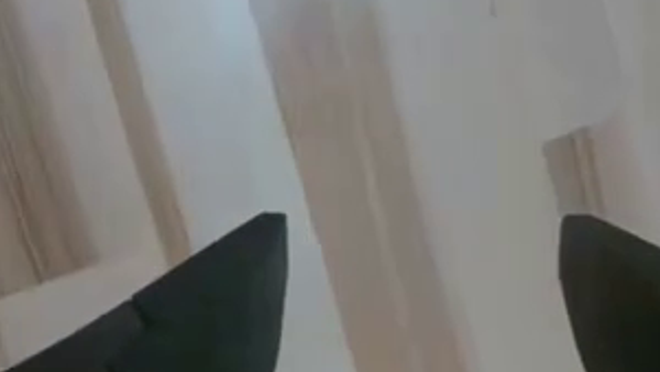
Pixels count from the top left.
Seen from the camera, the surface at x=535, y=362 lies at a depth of 243mm.
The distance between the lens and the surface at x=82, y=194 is 181mm.
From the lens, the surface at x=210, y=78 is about 194mm away.
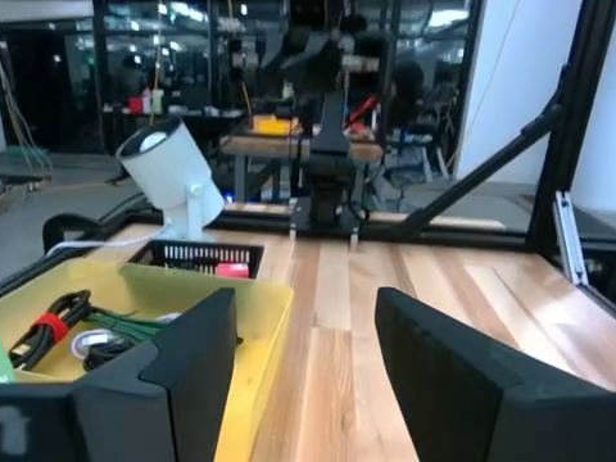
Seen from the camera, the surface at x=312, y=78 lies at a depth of 433mm.
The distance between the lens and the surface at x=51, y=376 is 324mm.
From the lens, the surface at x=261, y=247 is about 543mm away.
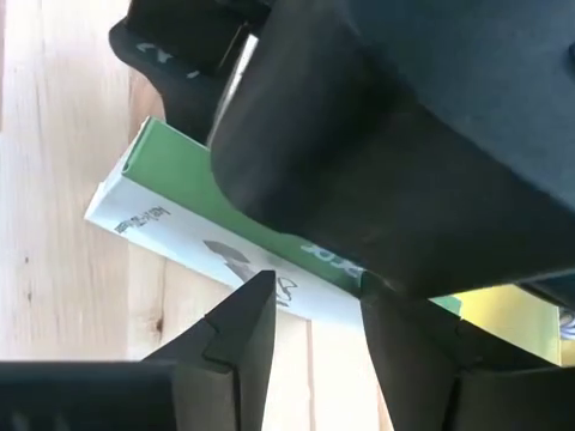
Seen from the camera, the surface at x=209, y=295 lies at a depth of 167mm.
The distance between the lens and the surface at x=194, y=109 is 96mm.
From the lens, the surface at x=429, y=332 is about 70mm away.
